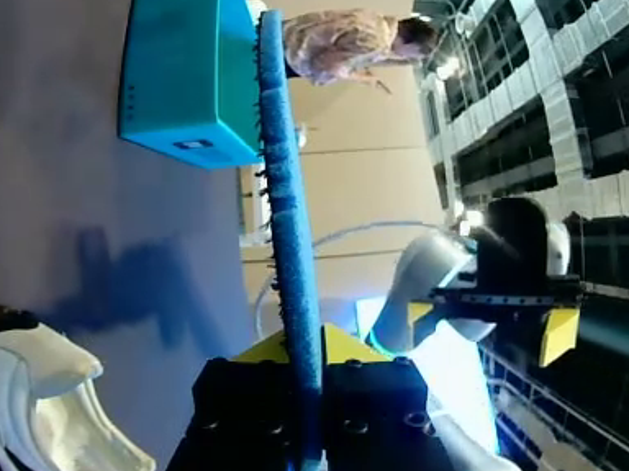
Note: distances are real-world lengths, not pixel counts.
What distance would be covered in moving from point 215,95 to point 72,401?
1.150ft

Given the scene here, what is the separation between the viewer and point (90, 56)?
30.0cm

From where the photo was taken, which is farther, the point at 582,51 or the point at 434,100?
the point at 434,100

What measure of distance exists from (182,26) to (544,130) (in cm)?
552.7

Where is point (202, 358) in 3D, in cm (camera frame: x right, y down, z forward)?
(-22.6, 25.7, 65.2)

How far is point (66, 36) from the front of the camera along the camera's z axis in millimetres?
247

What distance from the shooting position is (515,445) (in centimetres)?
515.1

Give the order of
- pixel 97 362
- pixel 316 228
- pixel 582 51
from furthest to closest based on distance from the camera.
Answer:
pixel 582 51 → pixel 316 228 → pixel 97 362

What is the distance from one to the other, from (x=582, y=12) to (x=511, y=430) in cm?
738.3

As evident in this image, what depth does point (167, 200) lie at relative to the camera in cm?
54.5

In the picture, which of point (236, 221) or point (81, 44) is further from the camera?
point (236, 221)

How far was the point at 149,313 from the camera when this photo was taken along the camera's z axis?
45.8 centimetres

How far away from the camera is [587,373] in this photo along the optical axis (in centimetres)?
380.9

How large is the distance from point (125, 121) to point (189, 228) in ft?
0.964

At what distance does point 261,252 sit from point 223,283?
1.447 meters

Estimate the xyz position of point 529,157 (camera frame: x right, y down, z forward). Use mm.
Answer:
(3492, -1157, 4721)

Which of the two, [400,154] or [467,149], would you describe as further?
[467,149]

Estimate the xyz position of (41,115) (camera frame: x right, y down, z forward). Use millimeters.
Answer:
(-256, -102, 234)

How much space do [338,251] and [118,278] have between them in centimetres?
199.9

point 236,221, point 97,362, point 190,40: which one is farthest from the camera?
point 236,221

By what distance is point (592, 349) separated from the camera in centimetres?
375.8

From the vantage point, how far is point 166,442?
1.412 feet

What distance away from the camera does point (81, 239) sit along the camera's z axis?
0.308 metres
